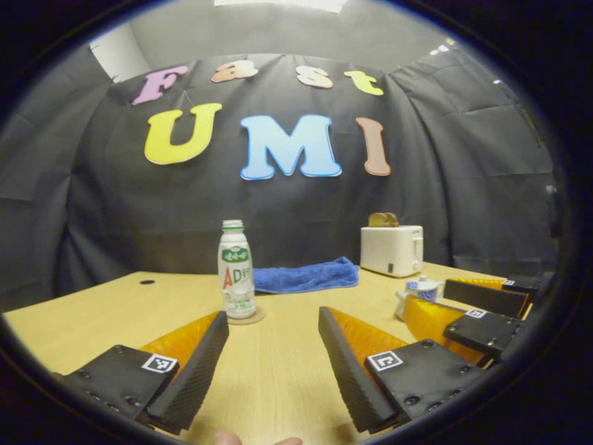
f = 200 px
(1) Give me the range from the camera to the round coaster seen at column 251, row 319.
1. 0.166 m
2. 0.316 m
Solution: 2. 0.316 m
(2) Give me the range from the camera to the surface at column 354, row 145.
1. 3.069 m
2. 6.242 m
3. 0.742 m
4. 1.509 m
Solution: 3. 0.742 m
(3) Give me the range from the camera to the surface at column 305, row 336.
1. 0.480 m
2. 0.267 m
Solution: 2. 0.267 m
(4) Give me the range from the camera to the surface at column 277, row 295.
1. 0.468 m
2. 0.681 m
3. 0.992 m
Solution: 1. 0.468 m
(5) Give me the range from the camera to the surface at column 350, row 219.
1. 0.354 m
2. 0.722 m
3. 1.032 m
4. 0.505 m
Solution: 2. 0.722 m
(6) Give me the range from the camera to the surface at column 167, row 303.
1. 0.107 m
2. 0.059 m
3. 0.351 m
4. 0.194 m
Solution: 3. 0.351 m
